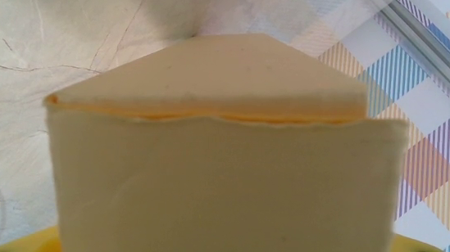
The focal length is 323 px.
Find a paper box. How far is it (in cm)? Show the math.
Location: (221, 203)
Endpoints: (52, 163), (401, 163)
Apparent span = 401 - 52 = 349 px
Real span ≈ 5.3 cm
Depth = focal length · real span / apparent span = 323 · 5.3 / 349 = 4.9 cm
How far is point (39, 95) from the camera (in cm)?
13.2
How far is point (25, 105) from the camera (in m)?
0.13
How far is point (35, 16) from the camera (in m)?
0.10
